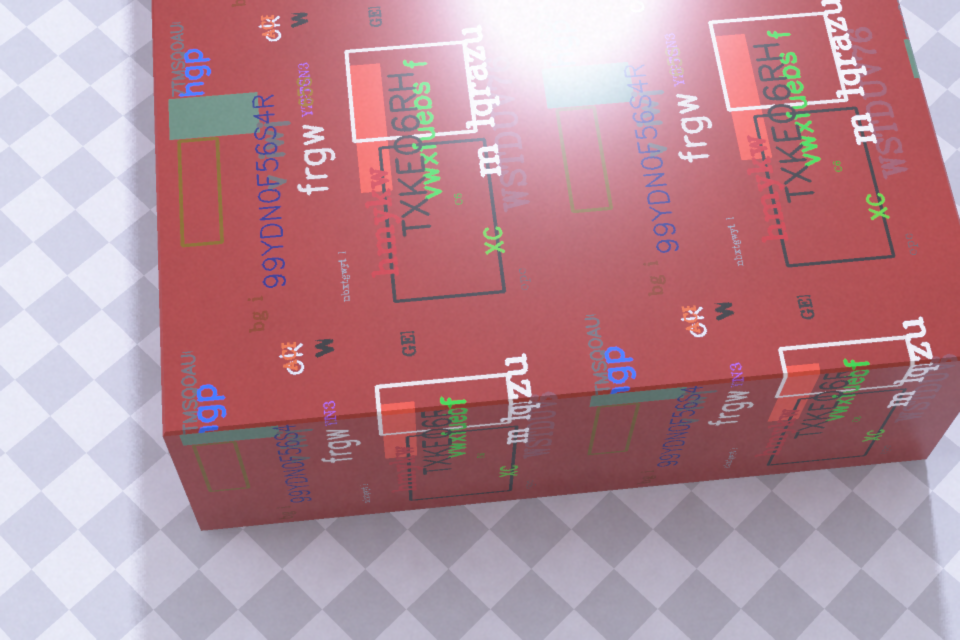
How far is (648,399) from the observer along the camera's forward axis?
385 mm

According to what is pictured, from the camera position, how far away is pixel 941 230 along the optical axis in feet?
1.311

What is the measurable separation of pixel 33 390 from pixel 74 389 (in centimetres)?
1.1

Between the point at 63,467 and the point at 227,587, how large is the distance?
0.187 feet

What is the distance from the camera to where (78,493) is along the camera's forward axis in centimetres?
43.5

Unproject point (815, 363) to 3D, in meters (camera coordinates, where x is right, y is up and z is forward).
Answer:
(0.079, -0.010, 0.383)

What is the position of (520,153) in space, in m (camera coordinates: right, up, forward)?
(0.010, 0.042, 0.408)

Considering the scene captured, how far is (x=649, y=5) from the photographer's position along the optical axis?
42.9 cm

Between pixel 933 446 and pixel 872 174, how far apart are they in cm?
7.9

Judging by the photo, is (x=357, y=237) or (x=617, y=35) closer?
(x=357, y=237)

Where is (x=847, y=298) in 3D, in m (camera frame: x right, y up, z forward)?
(0.088, 0.005, 0.391)

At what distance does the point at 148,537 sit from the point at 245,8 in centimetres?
14.1

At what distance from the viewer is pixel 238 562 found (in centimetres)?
42.8

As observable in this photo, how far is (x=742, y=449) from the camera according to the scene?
1.382 feet

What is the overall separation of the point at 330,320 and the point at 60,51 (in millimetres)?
169

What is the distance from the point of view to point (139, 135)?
48.6 cm

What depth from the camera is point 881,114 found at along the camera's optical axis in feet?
1.361

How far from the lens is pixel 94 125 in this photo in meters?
0.488

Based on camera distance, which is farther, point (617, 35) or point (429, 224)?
point (617, 35)

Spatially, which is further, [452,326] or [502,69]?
[502,69]

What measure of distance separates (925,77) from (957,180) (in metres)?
0.037
